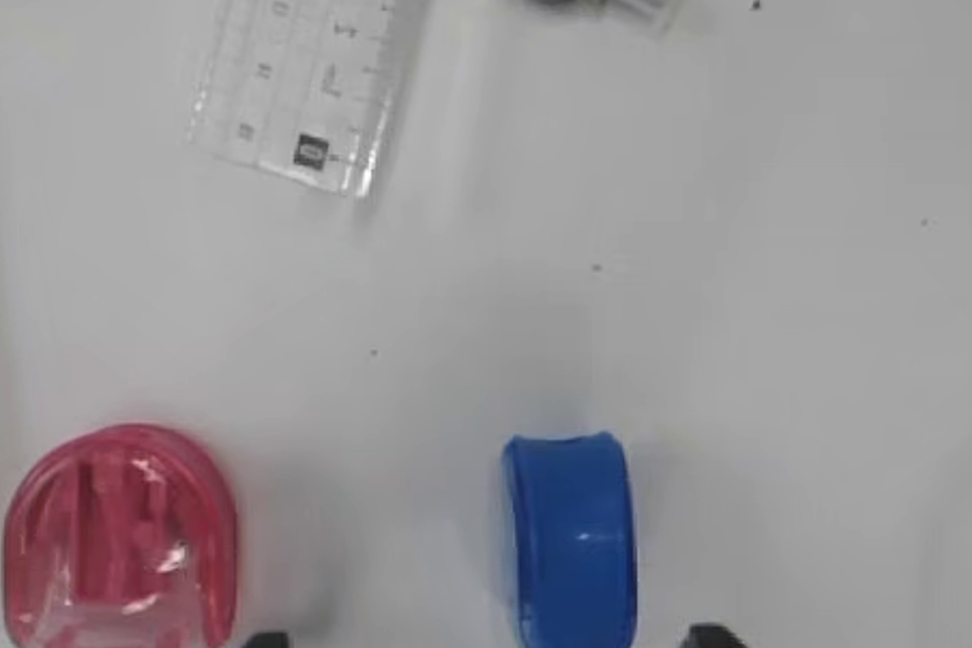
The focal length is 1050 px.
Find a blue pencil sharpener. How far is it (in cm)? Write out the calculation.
Position in the image: (571, 554)
Endpoints: (511, 562), (635, 554)
Apparent span = sqrt((635 - 511)^2 + (562 - 554)^2) = 124 px
Physical span ≈ 2.0 cm
Depth = focal length * physical span / apparent span = 1050 * 2.0 / 124 = 16.9 cm
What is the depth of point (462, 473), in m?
0.196
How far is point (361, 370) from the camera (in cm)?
19.2
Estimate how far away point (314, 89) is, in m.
0.170
